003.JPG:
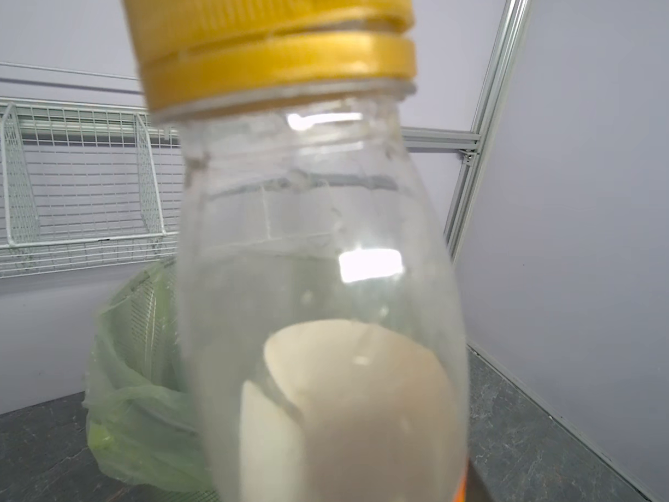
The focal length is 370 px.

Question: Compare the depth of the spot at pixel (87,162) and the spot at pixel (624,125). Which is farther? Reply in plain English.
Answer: It would be the spot at pixel (624,125).

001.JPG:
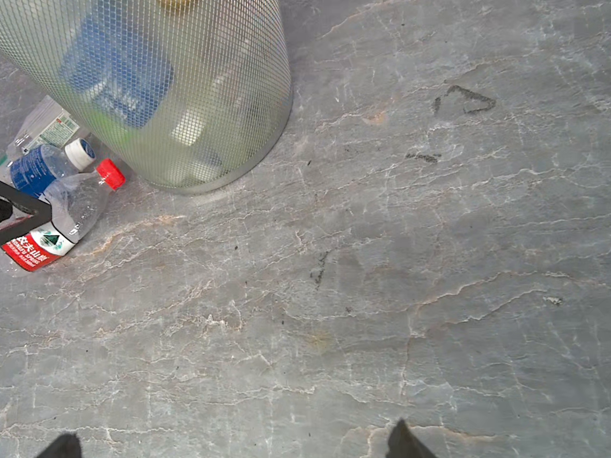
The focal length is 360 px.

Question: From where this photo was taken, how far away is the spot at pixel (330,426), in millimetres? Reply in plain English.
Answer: 283 millimeters from the camera.

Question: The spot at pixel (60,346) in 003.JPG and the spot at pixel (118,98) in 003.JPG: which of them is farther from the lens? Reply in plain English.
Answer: I'd go with the spot at pixel (60,346) in 003.JPG.

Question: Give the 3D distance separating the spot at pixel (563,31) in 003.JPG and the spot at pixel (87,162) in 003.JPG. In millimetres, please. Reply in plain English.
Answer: They're about 790 millimeters apart.

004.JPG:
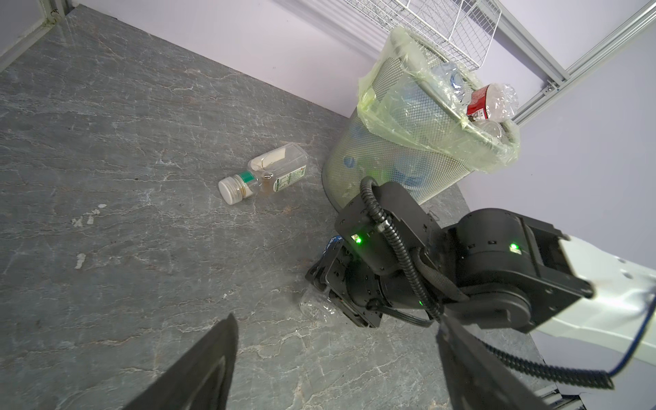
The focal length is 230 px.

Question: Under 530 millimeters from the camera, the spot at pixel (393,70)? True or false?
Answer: true

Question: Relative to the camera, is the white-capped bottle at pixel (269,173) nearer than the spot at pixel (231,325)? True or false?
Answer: false

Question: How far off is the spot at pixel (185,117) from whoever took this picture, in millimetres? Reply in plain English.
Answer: Looks like 433 millimeters.

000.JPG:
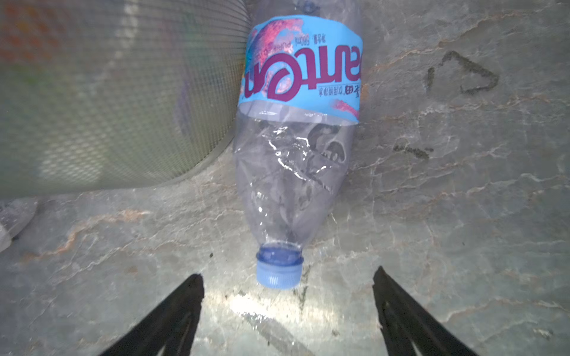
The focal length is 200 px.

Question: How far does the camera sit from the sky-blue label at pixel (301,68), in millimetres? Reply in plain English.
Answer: It's about 118 millimeters away.

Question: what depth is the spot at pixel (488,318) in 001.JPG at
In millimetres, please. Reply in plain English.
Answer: About 300 millimeters from the camera.

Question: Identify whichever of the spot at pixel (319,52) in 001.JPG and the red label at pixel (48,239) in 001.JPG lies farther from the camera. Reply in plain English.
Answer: That would be the spot at pixel (319,52) in 001.JPG.

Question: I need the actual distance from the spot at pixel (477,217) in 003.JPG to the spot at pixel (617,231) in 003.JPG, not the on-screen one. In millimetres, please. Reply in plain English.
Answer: I get 289 millimeters.

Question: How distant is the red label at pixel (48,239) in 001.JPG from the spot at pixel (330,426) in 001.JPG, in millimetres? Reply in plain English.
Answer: My estimate is 344 millimeters.

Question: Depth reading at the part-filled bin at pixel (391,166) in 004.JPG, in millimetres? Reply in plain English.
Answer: Roughly 376 millimeters from the viewpoint.

